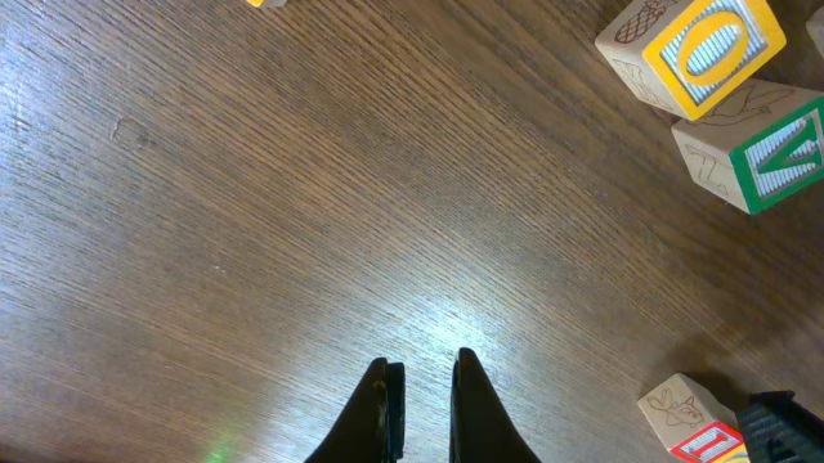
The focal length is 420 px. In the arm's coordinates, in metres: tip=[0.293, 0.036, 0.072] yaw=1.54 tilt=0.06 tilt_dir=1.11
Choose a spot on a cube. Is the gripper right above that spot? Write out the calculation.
Cube: pixel (685, 46)
Spot straight below the gripper: (398, 219)
Offset right in the picture ≈ 0.078 m
Offset up in the picture ≈ 0.067 m
Picture right, in the arm's axes = (cos(yaw), sin(yaw)) = (cos(1.54), sin(1.54)) = (0.031, 1.000)
Picture up, in the arm's axes = (-sin(yaw), cos(yaw)) = (-1.000, 0.031)
Move = offset right * picture right + offset up * picture up = 0.078 * (0.031, 1.000) + 0.067 * (-1.000, 0.031) = (-0.065, 0.080) m
Goal = tip + move = (0.293, 0.036) + (-0.065, 0.080) = (0.228, 0.116) m
Distance to move = sqrt((-0.065)^2 + 0.080^2) = 0.103 m
Lined up (within 0.02 m)? 0.103 >= 0.02, so no
